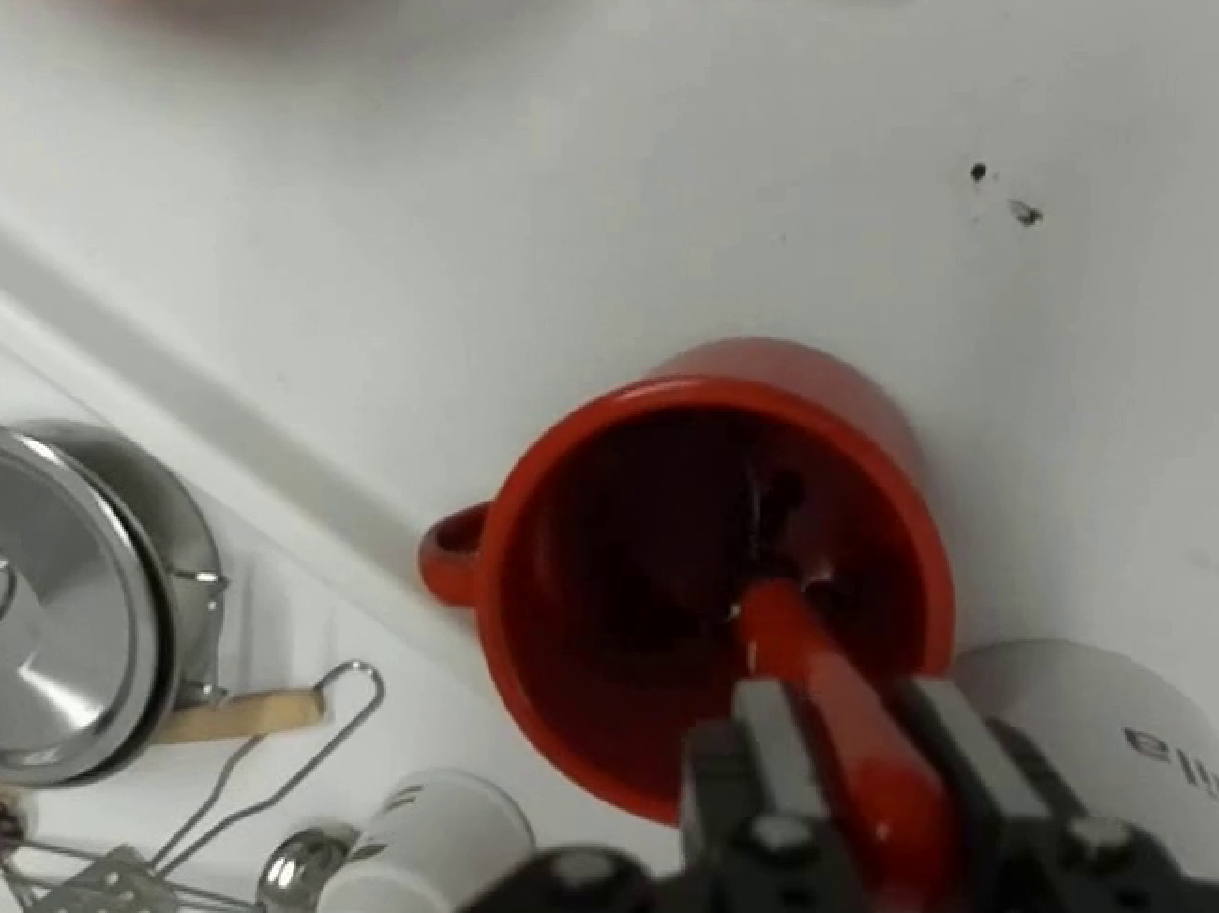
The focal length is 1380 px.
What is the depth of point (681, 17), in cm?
29.0
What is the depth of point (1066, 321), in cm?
29.5
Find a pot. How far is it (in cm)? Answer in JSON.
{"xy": [19, 582], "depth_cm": 33.0}
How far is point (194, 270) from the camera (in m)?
0.334
